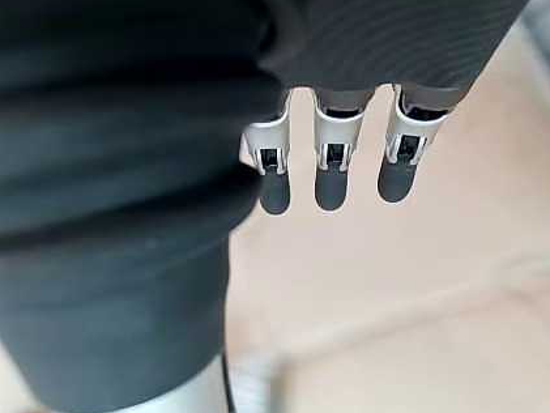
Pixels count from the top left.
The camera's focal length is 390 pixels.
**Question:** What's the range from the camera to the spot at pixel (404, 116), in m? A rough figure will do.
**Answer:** Looks like 0.13m.

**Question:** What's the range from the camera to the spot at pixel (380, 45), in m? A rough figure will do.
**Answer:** Looks like 0.07m.

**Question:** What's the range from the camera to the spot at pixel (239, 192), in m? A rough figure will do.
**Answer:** Looks like 0.06m.

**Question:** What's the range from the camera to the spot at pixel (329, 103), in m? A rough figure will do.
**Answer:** Looks like 0.13m.

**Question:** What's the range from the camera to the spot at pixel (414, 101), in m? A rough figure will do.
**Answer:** Looks like 0.12m.

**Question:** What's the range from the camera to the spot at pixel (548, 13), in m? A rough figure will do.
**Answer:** Looks like 0.59m.

